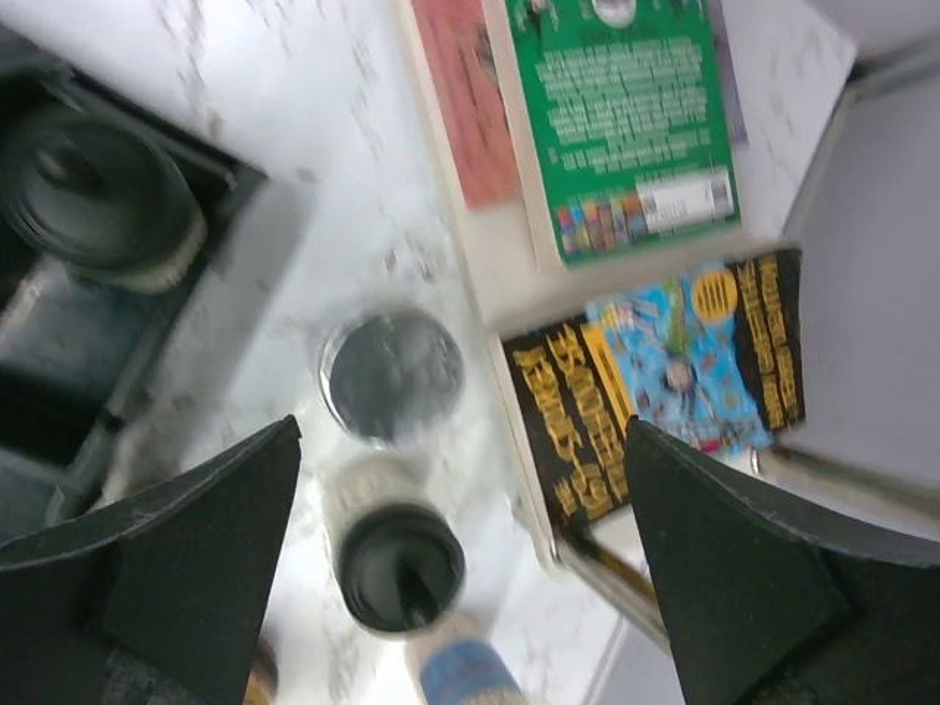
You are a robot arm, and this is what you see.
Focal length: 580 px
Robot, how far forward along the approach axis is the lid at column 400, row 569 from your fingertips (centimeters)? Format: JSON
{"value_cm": 2}
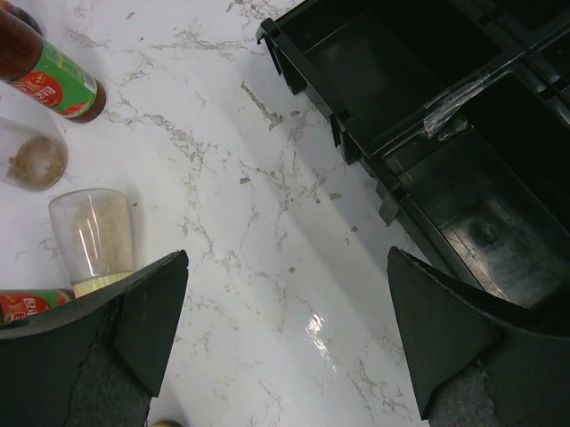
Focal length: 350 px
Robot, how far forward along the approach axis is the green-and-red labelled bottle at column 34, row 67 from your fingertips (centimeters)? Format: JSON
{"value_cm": 21}
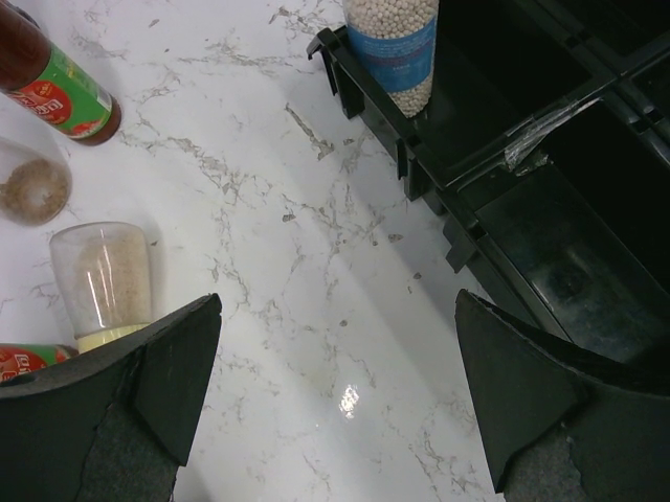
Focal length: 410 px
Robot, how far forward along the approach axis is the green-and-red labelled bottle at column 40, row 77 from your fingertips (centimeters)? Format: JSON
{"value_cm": 20}
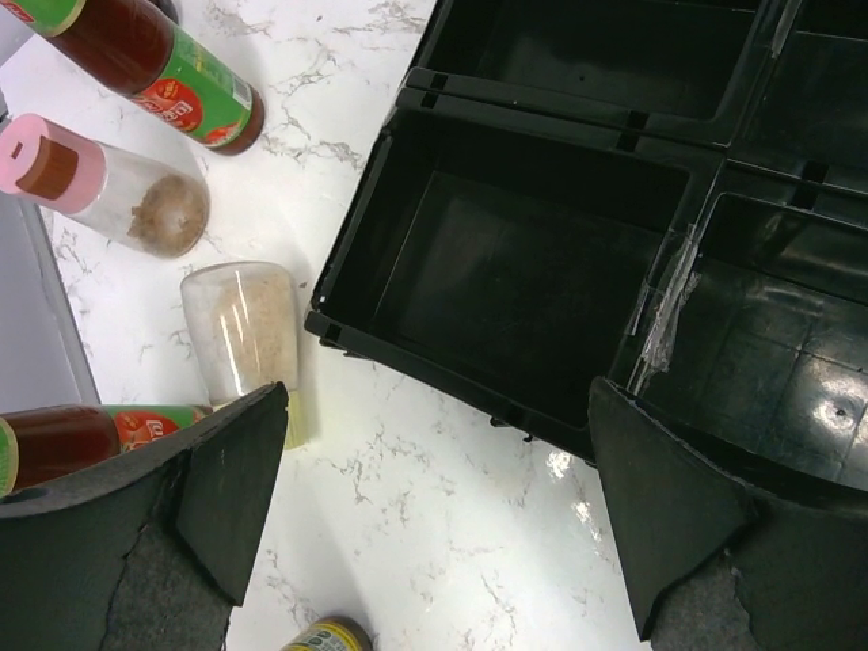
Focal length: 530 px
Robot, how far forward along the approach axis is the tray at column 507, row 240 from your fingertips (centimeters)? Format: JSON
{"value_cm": 14}
